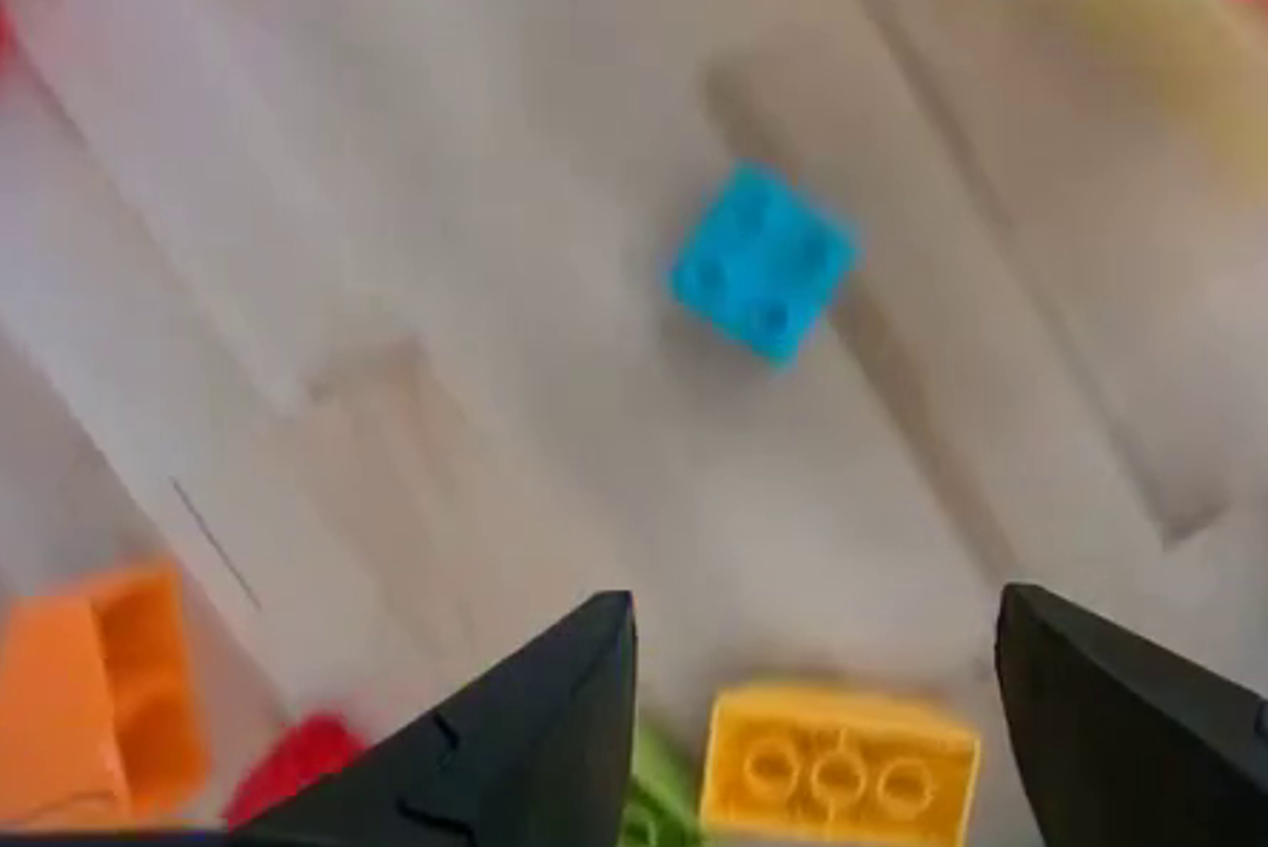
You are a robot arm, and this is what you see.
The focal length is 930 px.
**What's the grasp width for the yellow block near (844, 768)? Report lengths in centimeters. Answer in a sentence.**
A grasp on the yellow block near (844, 768) requires a jaw opening of about 3.6 cm.

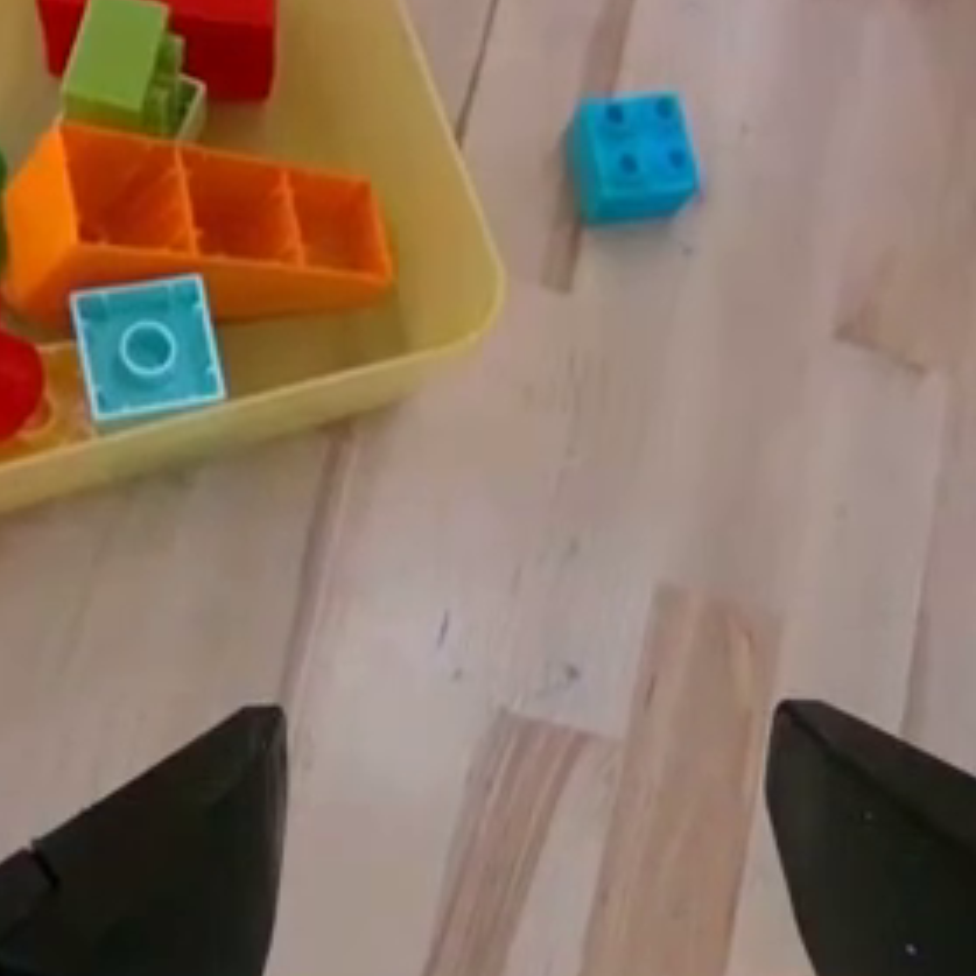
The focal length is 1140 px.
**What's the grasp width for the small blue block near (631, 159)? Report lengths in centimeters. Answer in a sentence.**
A grasp on the small blue block near (631, 159) requires a jaw opening of about 3.7 cm.

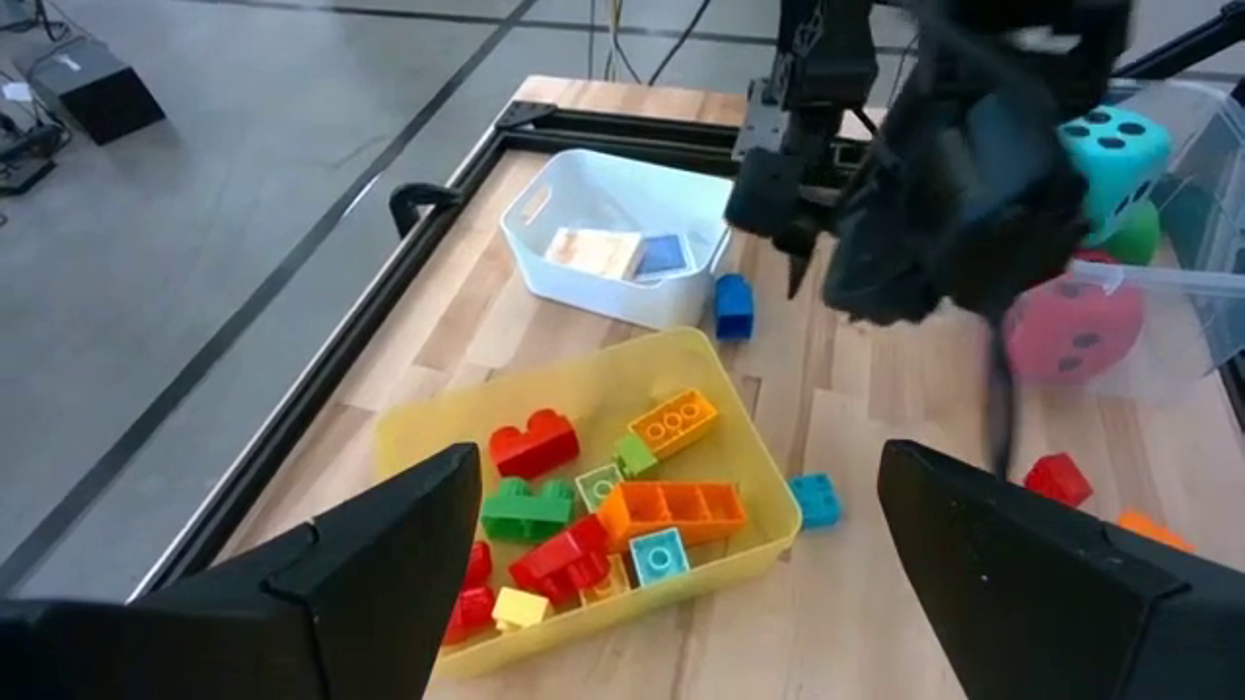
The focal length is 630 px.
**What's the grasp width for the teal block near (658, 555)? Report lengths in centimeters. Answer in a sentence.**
A grasp on the teal block near (658, 555) requires a jaw opening of about 3.3 cm.

